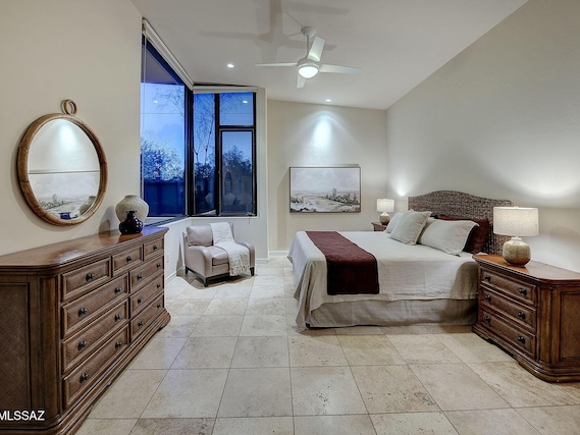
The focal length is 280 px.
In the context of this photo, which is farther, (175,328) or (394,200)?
(394,200)

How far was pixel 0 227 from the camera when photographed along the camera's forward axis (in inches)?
62.2

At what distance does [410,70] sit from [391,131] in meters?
1.71

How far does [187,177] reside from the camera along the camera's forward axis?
198 inches

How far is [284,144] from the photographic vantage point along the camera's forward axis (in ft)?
19.7

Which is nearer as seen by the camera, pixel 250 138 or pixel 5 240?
pixel 5 240

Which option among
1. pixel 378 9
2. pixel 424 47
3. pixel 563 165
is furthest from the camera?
pixel 424 47

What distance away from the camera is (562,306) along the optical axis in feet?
6.82

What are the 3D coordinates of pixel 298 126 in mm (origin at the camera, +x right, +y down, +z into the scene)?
(165, -1931, 5991)

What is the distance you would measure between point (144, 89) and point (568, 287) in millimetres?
4761

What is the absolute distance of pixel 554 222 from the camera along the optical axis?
2503mm

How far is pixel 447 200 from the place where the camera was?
3996 millimetres

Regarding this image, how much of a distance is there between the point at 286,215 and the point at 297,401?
442 cm

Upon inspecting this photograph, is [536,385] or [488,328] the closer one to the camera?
[536,385]

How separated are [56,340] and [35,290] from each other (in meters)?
0.29

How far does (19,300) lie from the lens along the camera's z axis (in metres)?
1.42

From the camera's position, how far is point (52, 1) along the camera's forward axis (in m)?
1.93

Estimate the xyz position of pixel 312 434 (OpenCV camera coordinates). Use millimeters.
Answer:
(123, 1214, 1580)

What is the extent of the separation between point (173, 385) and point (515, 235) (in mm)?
2972

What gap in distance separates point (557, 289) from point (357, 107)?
5010 mm

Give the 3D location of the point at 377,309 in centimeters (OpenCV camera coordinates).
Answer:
(89, 93, 290)

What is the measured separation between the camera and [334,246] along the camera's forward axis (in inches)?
137

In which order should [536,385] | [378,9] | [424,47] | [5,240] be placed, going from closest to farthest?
[5,240]
[536,385]
[378,9]
[424,47]
